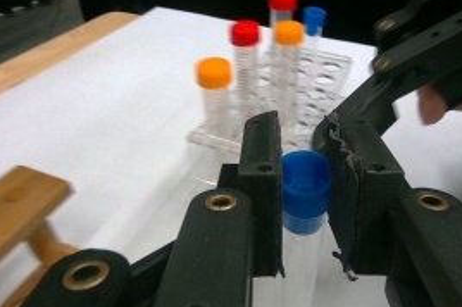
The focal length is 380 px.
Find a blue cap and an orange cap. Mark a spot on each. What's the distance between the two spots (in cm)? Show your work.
Blue cap: pixel (305, 164), depth ≈ 9.5 cm
Orange cap: pixel (214, 66), depth ≈ 22.0 cm
Gap across the image ≈ 6.2 cm
Depth gap = 22.0 - 9.5 = 12.5 cm
Total distance = √(gap across the image² + depth gap²) = √(6.2² + 12.5²) = 14.0 cm
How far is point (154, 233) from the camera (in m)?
0.270
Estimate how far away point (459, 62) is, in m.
0.154
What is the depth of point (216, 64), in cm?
22.1
